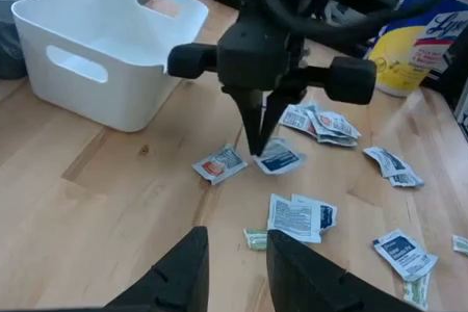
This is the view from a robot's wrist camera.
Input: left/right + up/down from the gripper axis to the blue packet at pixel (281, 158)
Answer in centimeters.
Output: right: 7.1, down: 5.1
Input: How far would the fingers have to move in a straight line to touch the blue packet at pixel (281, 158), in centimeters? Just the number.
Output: 29.9
